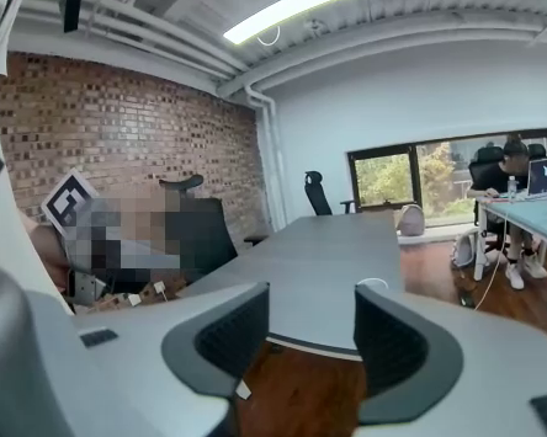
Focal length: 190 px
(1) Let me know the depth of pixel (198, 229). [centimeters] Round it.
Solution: Around 124 centimeters
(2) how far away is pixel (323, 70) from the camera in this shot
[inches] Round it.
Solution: Around 75 inches
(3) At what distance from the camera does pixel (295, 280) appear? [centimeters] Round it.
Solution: Around 64 centimeters
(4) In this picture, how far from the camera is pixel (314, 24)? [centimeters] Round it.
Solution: Around 100 centimeters
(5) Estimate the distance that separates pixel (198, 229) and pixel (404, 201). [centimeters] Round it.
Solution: Around 230 centimeters
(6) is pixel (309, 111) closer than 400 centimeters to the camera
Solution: Yes
